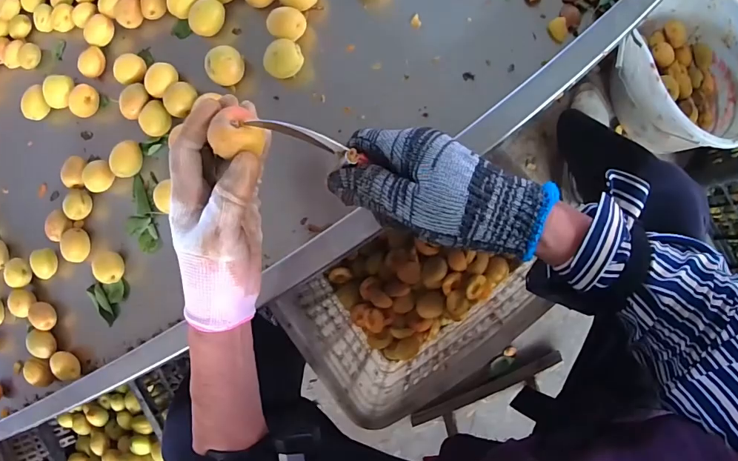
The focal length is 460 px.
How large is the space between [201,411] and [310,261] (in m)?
0.168

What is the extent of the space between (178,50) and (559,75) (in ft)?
1.366

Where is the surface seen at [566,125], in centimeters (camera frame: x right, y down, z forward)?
(29.6, -13.7, 60.9)

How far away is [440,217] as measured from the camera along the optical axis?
0.855ft

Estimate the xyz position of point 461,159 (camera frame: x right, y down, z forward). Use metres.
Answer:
(0.056, -0.040, 0.265)

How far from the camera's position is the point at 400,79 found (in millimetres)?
430

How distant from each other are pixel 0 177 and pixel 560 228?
73.0 centimetres

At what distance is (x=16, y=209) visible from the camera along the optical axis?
1.726 ft

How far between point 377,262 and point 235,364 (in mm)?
490

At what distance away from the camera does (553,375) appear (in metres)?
0.764

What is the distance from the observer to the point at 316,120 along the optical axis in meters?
0.441

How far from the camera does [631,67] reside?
2.014 feet

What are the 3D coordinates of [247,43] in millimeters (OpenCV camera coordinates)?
(-129, -207, 462)

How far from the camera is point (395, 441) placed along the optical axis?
0.838 meters

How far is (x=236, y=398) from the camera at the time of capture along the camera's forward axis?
0.318 meters

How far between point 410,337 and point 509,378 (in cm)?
20.8

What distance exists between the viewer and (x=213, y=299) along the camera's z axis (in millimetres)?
291
